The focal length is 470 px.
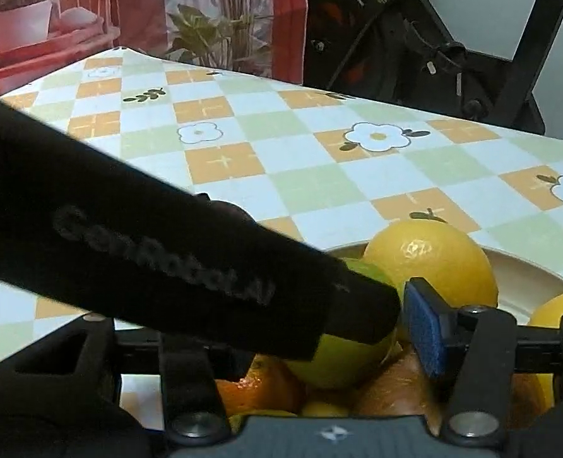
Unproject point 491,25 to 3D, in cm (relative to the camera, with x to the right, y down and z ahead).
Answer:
(57.0, -54.9, 110.9)

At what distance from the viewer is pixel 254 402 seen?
16.3 centimetres

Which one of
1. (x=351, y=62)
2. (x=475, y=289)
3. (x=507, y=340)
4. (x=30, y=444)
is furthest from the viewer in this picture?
(x=351, y=62)

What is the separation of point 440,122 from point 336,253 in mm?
246

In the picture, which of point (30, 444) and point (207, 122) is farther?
point (207, 122)

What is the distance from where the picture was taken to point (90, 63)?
1.951ft

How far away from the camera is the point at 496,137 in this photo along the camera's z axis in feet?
1.285

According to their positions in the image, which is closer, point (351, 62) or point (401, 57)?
point (401, 57)

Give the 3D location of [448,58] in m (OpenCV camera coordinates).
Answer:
(0.311, -0.317, 0.804)

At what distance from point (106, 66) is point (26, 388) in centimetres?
60.5

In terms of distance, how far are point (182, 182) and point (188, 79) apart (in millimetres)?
232

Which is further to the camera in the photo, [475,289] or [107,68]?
[107,68]

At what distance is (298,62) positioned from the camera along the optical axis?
4.037ft

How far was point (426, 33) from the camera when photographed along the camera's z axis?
98.9 centimetres

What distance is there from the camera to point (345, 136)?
39.8 centimetres

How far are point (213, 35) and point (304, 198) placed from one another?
873mm

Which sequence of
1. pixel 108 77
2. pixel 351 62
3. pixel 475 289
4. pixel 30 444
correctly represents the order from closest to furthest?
pixel 30 444 → pixel 475 289 → pixel 108 77 → pixel 351 62

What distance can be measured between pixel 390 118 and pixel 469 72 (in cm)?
65.3

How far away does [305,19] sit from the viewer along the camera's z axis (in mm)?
1164

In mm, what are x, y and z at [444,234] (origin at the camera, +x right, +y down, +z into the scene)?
(70, 3, 196)

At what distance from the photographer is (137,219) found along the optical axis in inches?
2.61

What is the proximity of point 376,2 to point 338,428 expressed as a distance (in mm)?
1151

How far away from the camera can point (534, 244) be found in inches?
10.61
